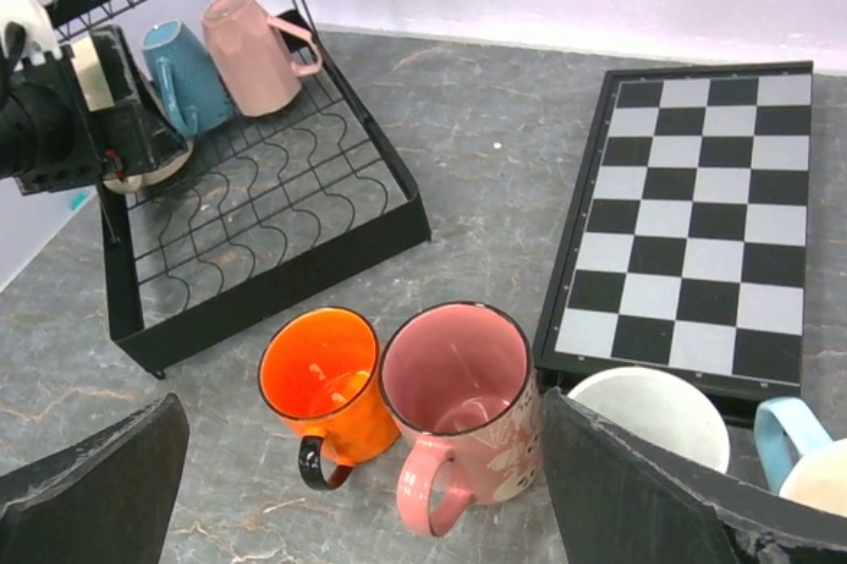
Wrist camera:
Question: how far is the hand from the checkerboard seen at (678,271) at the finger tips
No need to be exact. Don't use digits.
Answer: thirty-six centimetres

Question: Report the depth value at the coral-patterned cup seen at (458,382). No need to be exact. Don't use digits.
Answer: forty-two centimetres

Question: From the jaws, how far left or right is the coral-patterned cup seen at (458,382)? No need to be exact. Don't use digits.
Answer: six centimetres right

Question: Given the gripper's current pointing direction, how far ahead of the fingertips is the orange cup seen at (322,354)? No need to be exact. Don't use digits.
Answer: twenty-one centimetres

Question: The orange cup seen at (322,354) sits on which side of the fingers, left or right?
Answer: left

